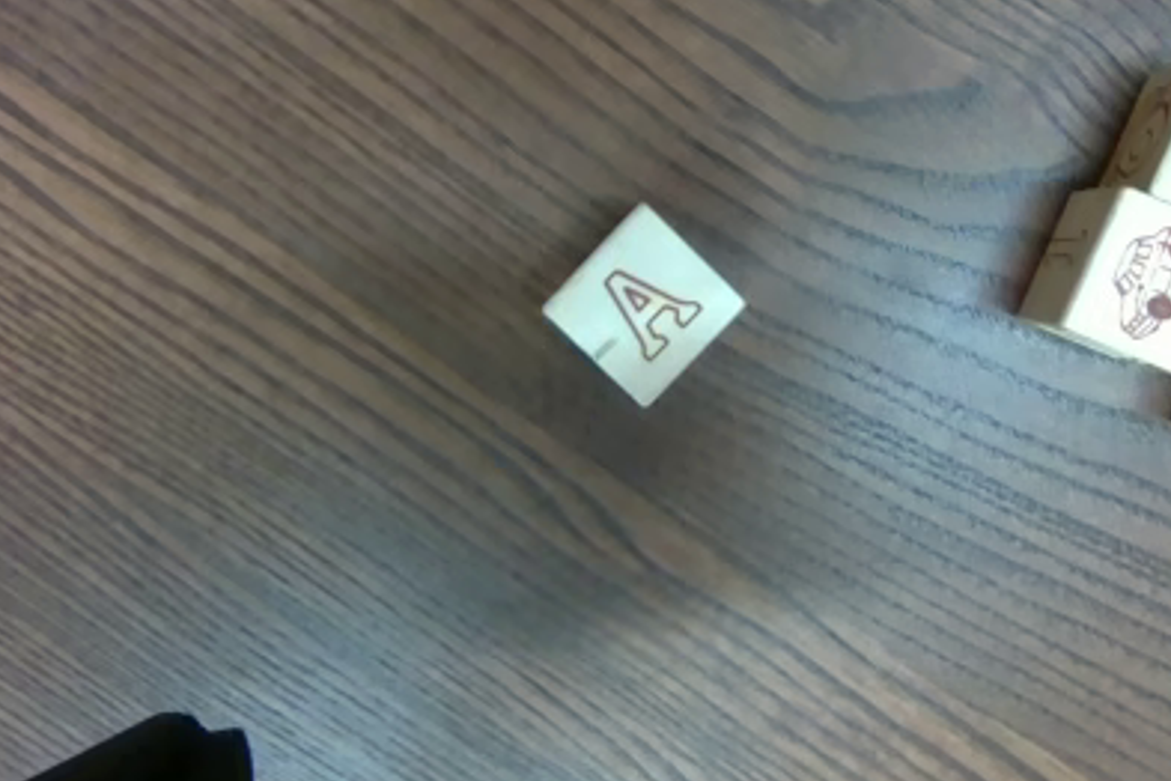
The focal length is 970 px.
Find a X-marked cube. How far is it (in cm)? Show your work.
Pixel: (642, 308)
Edge pixels: (593, 357), (696, 253)
Size in the image = sqrt((696 - 593)^2 + (357 - 253)^2) = 146 px
Physical size: about 2.9 cm
Depth = focal length * physical size / size in the image = 970 * 2.9 / 146 = 19.3 cm
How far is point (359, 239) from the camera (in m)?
0.22
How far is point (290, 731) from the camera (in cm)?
24.3
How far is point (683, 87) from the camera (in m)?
0.21
